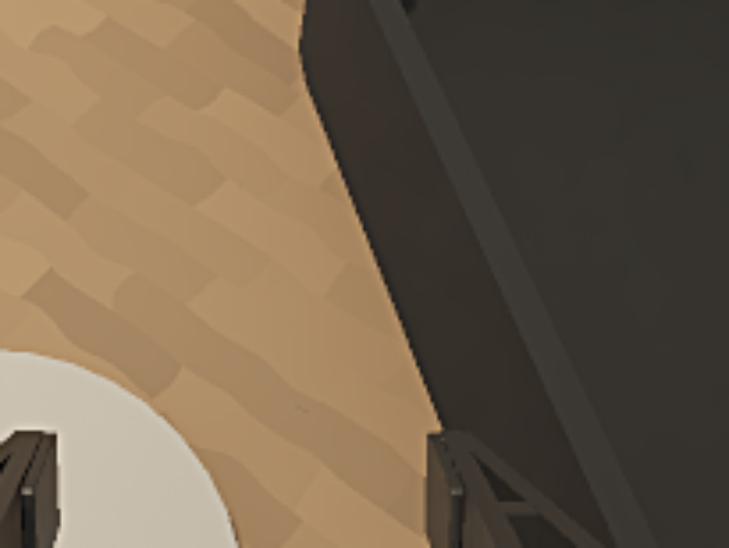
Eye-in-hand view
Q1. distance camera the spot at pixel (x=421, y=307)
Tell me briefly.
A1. The spot at pixel (x=421, y=307) has a depth from the camera of 21.7 cm.

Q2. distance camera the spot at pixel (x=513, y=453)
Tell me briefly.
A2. The spot at pixel (x=513, y=453) has a depth from the camera of 19.0 cm.

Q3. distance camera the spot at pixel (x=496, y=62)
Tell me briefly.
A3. The spot at pixel (x=496, y=62) has a depth from the camera of 26.4 cm.

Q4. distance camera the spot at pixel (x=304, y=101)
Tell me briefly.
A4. The spot at pixel (x=304, y=101) has a depth from the camera of 25.5 cm.

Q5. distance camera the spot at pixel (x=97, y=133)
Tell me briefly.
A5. The spot at pixel (x=97, y=133) has a depth from the camera of 24.2 cm.

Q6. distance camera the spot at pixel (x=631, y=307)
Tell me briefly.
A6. The spot at pixel (x=631, y=307) has a depth from the camera of 23.7 cm.

